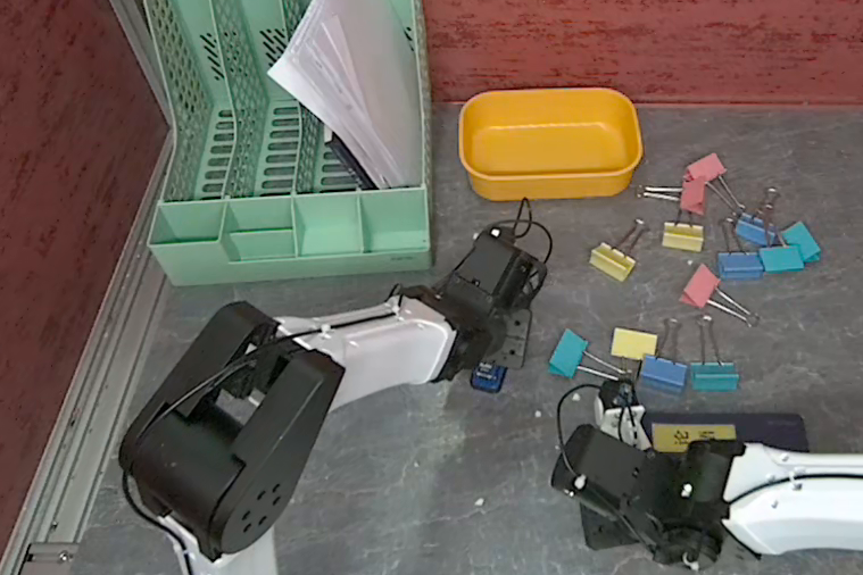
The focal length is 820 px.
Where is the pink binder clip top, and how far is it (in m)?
(710, 167), 1.138 m
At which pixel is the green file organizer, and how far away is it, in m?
(258, 184), 1.132 m
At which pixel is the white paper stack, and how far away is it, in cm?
(350, 51), 95.2 cm
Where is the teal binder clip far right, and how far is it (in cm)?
(802, 236), 105.9 cm
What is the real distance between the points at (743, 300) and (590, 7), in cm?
43.9
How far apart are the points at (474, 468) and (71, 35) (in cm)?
70.4
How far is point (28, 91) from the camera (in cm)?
91.0
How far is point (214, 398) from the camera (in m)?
0.55
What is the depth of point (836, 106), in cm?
126.8
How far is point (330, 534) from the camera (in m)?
0.84
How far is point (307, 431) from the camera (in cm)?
50.5
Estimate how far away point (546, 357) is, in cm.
95.5
